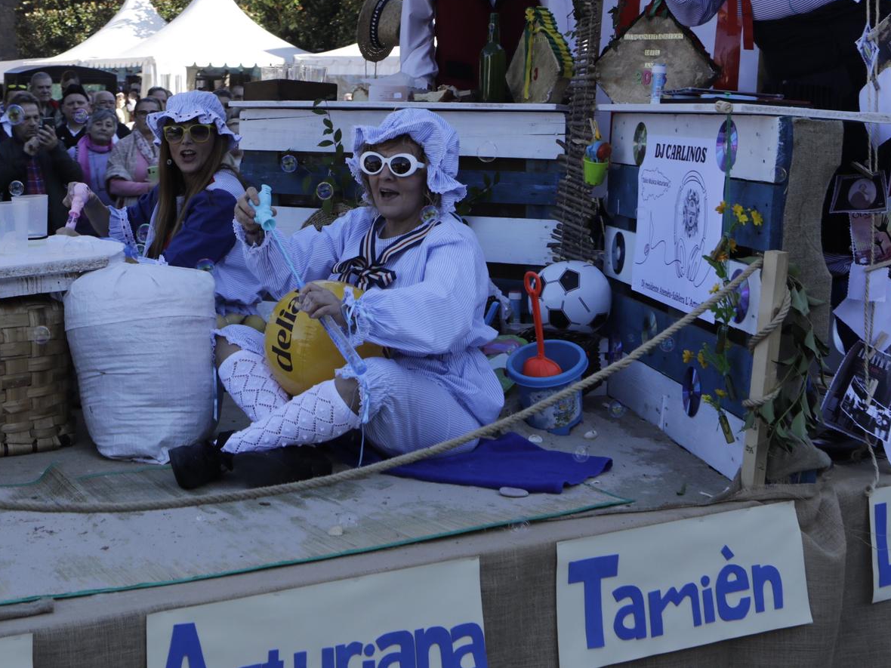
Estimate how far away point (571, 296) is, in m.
4.062
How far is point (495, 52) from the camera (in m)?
4.848
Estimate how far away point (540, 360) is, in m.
3.854
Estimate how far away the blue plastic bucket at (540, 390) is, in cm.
377.3
